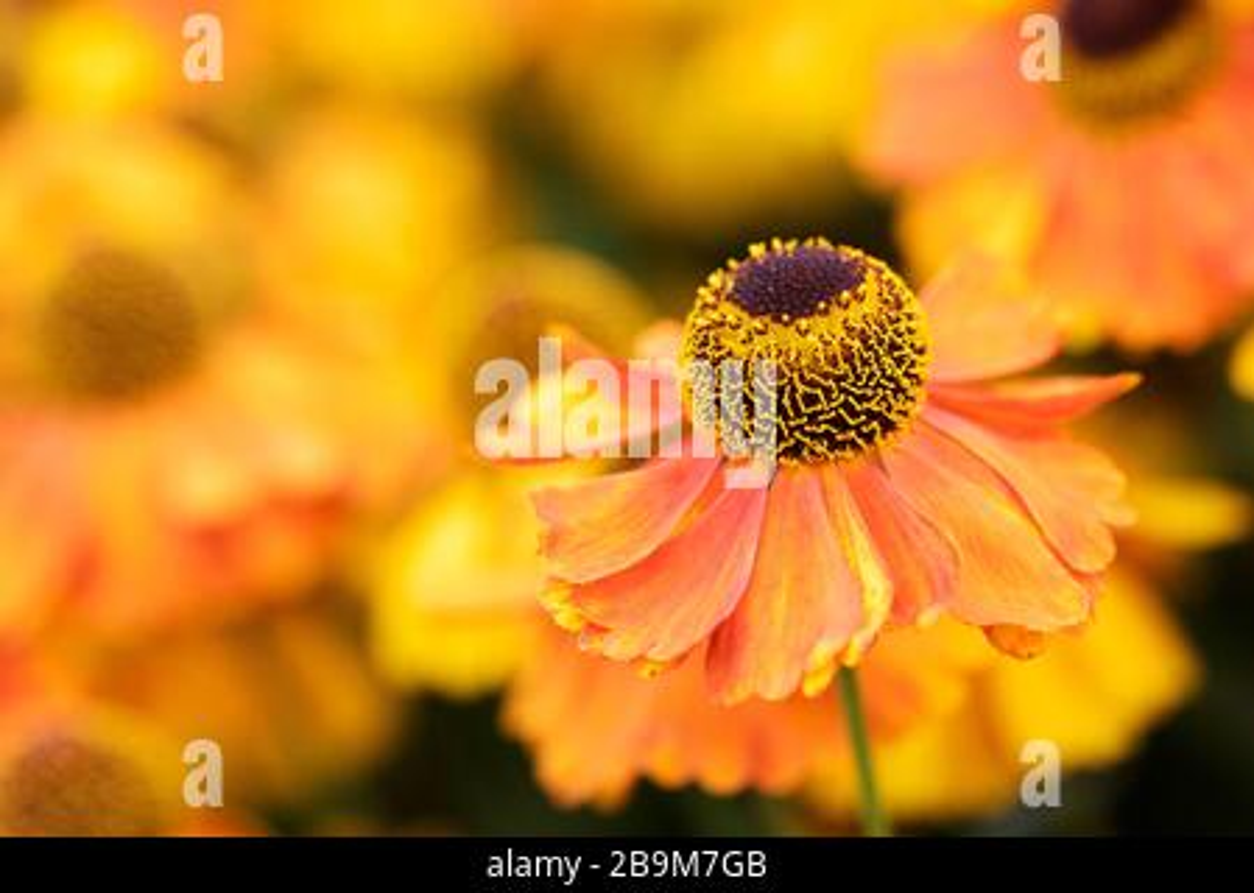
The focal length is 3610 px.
**Could you tell me how long the orange flower near [844, 481] is in the real world?
1. 0.099 metres
2. 0.189 metres
3. 0.051 metres**
3. 0.051 metres

**For my lab report, what is the width of the florets on disc near [808, 350]? (Unit: m)**
0.020 metres

**Can you estimate how far the florets on disc near [808, 350] is from the orange petal near [788, 598]?
1. 0.011 metres
2. 0.050 metres
3. 0.024 metres**
3. 0.024 metres

